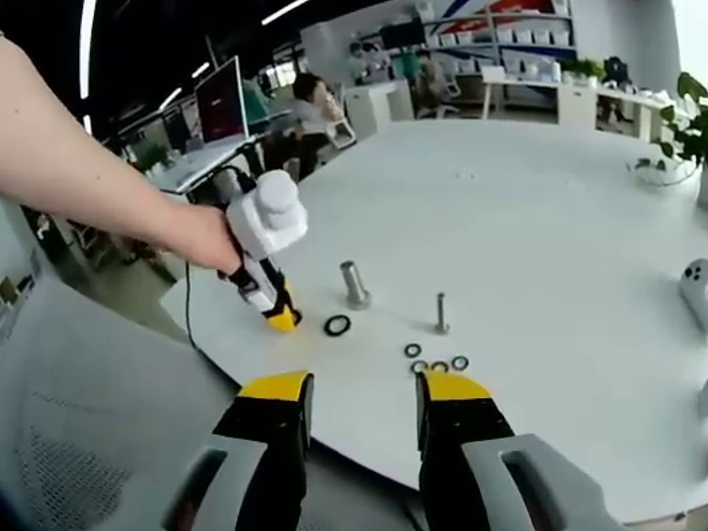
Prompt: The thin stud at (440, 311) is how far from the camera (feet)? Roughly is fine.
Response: ~1 foot

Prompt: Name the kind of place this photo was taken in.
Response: An open office or workshop

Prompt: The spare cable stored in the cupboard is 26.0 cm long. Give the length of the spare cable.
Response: 26.0 cm

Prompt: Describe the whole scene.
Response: A pair of open, yellow-tipped jaws faces a large white table with two upright metal bolt-like pieces and several dark rings on it. At the left, a person's arm holds another white and black gripper with a yellow tip near the rings. Behind the table are people, desks, a monitor, plants and shelves of white containers.

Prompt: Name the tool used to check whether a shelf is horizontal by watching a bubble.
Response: A spirit level

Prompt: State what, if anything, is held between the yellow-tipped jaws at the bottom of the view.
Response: Nothing is held between the jaws, which are open.

